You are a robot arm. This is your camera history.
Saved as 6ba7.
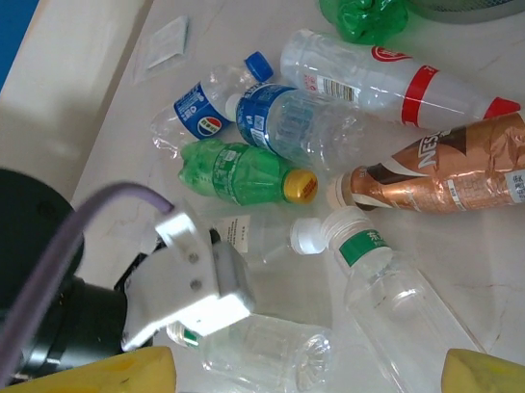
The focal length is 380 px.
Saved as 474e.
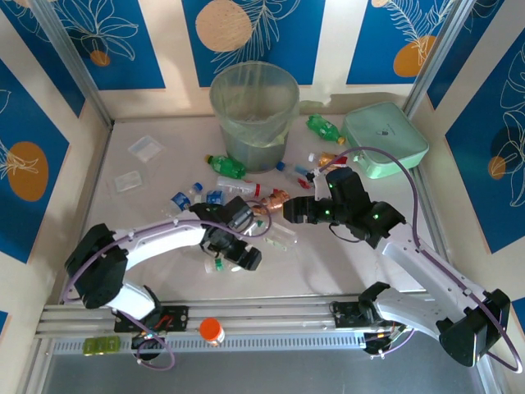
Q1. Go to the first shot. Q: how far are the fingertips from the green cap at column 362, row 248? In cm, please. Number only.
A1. 18.5

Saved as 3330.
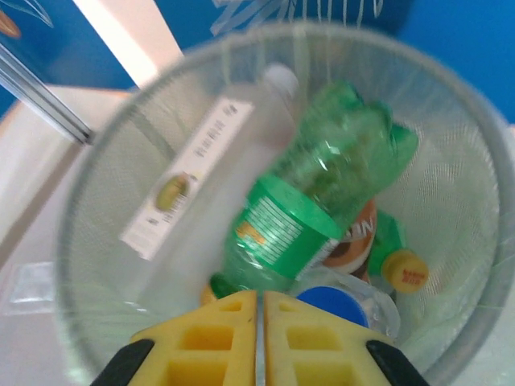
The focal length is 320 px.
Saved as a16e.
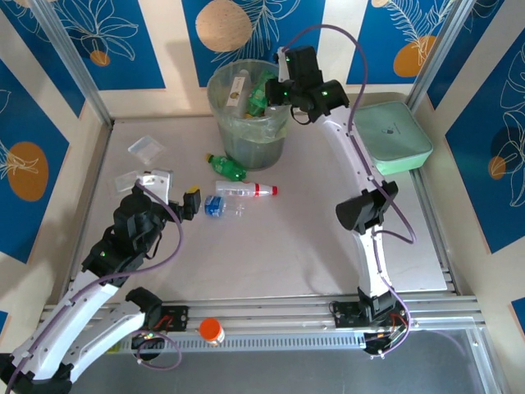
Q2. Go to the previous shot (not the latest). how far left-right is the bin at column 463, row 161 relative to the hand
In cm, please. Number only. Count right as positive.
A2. 11.3

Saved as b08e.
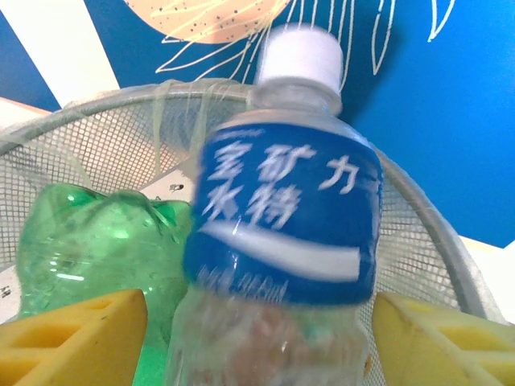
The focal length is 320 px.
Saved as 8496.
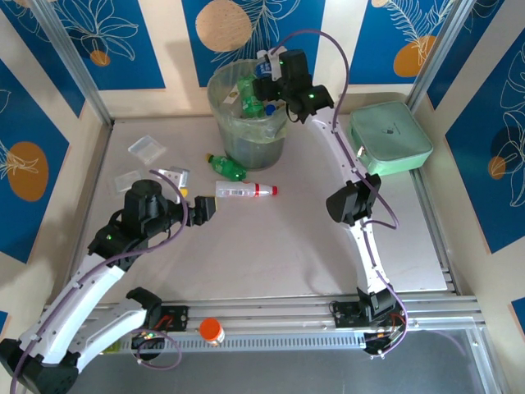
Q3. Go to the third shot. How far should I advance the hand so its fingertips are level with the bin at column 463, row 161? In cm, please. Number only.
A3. 9.7

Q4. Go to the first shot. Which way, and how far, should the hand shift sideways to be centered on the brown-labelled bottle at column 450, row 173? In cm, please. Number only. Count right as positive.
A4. 8.9

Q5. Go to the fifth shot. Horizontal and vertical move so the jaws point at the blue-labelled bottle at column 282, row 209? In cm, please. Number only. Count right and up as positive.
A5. (0.6, 3.0)

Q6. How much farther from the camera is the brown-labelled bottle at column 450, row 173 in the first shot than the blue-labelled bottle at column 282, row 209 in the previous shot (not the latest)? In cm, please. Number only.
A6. 15.3

